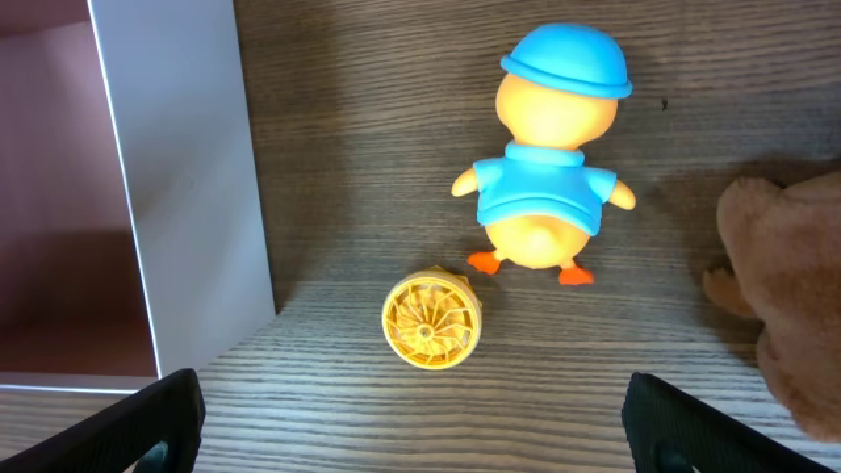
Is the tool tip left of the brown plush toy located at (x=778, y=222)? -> yes
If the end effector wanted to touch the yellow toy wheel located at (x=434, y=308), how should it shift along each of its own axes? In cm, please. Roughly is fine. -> 1 cm to the right, 5 cm down and 11 cm forward
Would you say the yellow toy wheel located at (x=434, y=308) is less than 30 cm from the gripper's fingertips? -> yes
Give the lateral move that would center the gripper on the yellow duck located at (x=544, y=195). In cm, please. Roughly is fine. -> 5 cm to the right
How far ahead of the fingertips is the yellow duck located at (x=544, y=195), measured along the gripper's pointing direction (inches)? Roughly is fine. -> 4 in
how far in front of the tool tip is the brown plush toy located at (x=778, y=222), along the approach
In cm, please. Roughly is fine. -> 7 cm
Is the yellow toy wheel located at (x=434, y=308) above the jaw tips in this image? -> yes
